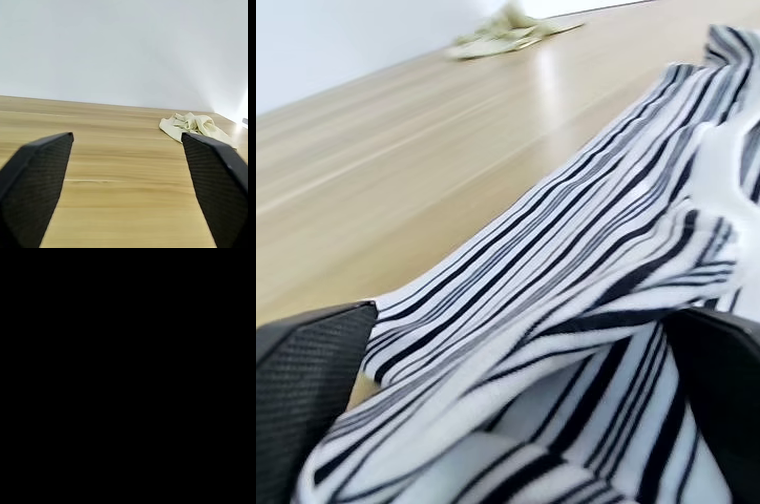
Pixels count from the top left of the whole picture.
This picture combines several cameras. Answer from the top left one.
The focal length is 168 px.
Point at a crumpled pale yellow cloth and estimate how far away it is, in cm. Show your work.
Location: (194, 126)
Opposite edges: (159, 124), (223, 131)
Size in the image = √((223 − 159)² + (131 − 124)²) = 64 px
True size ≈ 19.9 cm
Depth = focal length × true size / size in the image = 168 × 19.9 / 64 = 52.2 cm
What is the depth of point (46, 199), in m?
0.073
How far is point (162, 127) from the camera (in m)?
0.546
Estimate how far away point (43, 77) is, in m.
0.647
